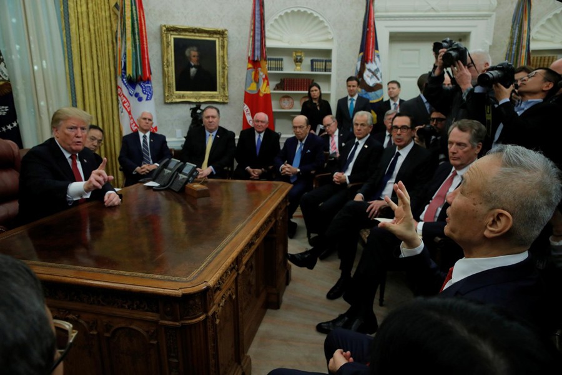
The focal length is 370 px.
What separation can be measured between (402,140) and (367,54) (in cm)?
305

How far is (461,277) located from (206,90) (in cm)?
549

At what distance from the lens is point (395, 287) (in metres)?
3.14

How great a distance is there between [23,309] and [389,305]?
2.72 meters

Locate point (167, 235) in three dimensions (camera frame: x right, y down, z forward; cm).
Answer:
(-56, 23, 183)

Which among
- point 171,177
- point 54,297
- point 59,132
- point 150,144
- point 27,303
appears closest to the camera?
point 27,303

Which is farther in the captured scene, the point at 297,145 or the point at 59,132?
the point at 297,145

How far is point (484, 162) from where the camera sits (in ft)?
4.09

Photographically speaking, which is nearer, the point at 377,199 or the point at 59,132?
the point at 59,132

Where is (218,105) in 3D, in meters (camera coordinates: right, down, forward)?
(-1.04, -1.37, 6.21)

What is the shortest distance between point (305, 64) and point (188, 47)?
6.28ft

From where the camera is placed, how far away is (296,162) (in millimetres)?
4555

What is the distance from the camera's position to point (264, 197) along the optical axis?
2.64 m

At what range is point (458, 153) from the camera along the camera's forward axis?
8.02 feet

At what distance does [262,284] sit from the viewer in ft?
8.81

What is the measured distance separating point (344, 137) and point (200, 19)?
3009 millimetres

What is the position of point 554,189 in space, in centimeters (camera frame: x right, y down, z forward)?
(85, 1, 115)

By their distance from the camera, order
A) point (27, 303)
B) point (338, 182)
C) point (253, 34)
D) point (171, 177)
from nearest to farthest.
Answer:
point (27, 303) < point (171, 177) < point (338, 182) < point (253, 34)

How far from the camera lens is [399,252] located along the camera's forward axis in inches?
65.7

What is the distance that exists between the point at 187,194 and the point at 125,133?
2.97m

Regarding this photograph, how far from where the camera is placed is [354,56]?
20.4 ft

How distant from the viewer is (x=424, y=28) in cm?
591

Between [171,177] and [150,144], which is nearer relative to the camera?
[171,177]
